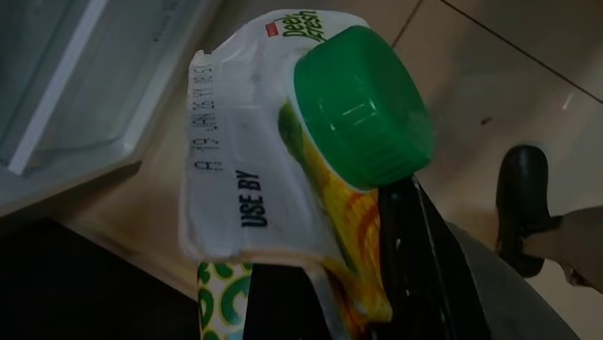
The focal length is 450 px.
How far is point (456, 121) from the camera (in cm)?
68.6
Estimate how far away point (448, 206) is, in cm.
69.5
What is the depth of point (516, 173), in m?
0.665
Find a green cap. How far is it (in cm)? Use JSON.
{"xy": [361, 108], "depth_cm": 6.9}
